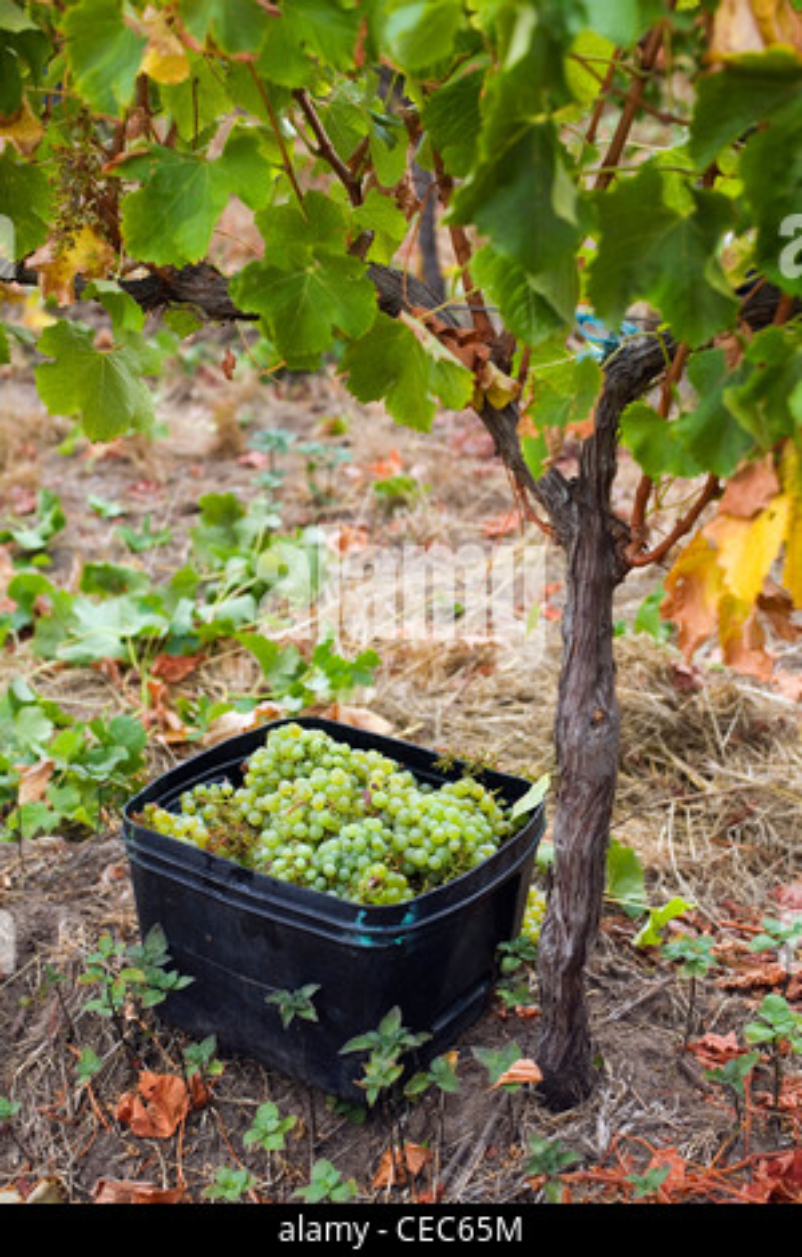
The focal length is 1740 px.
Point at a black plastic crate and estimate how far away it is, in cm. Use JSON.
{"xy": [322, 932], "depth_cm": 196.9}
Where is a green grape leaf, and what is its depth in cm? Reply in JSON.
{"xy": [661, 255], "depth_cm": 152.5}
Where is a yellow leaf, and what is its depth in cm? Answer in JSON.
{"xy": [693, 595], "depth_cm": 160.6}
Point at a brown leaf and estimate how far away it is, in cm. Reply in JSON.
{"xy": [135, 1191], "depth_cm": 197.8}
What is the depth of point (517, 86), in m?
1.433
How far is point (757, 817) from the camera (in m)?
2.736
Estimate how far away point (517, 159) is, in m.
1.440
